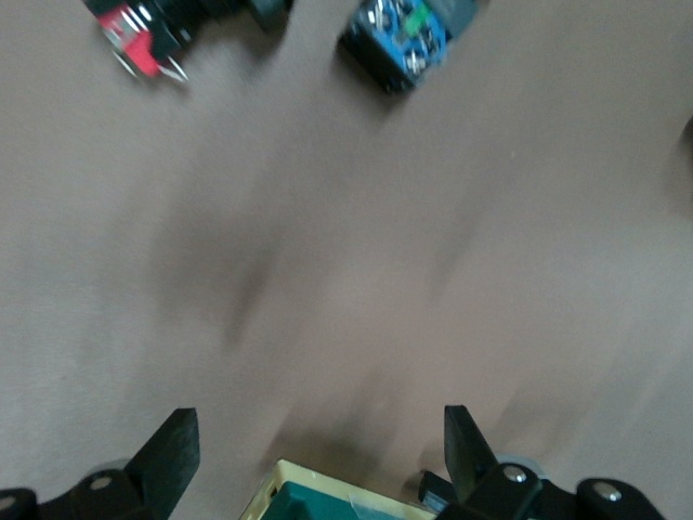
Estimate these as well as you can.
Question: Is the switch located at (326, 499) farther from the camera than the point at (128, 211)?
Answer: Yes.

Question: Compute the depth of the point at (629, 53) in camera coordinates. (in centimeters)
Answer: 22

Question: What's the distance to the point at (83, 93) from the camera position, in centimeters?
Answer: 15

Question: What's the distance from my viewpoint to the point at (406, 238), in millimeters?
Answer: 204

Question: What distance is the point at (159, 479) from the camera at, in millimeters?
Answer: 120

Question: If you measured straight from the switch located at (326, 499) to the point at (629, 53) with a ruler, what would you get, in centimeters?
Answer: 28

